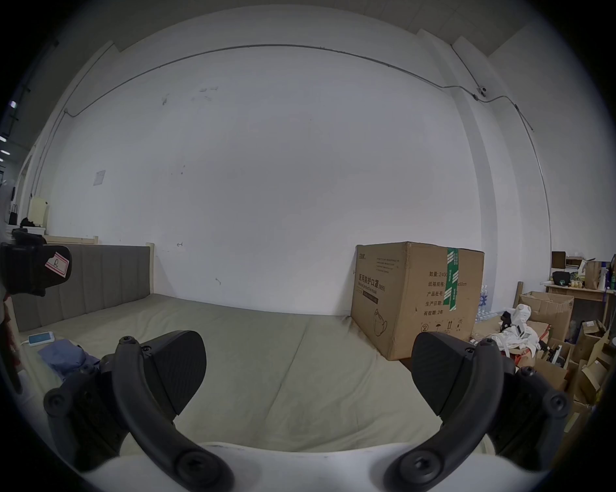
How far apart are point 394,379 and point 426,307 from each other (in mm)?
321

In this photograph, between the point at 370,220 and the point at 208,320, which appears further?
the point at 370,220

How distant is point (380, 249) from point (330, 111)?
118.8 cm

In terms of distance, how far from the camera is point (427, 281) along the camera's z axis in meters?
0.642

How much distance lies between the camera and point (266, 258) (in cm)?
119.9

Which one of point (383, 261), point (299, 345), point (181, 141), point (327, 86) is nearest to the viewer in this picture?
point (299, 345)

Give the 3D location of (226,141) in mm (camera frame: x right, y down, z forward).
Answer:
(-625, -804, 1188)

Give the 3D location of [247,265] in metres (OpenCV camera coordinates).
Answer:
(-0.400, 0.129, 1.188)

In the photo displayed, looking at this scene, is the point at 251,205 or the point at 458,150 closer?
the point at 251,205

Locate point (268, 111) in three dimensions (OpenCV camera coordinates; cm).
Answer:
(-32.1, -108.3, 121.9)

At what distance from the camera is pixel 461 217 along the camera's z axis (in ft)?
4.371

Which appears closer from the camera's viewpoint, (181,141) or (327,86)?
(181,141)

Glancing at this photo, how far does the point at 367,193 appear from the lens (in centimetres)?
126.2

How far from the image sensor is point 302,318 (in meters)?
1.102

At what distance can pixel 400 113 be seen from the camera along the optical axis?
130.3 centimetres

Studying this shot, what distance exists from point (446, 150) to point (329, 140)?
1.219m

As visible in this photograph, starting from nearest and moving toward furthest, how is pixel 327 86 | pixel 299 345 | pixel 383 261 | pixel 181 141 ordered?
pixel 299 345 → pixel 383 261 → pixel 181 141 → pixel 327 86

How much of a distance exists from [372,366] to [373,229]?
2.995 ft

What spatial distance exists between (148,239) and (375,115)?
2144 mm

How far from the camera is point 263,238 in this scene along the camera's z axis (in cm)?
120.0

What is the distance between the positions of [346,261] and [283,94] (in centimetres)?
147.2

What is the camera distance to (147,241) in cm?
111.3

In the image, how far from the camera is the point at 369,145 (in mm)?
1272
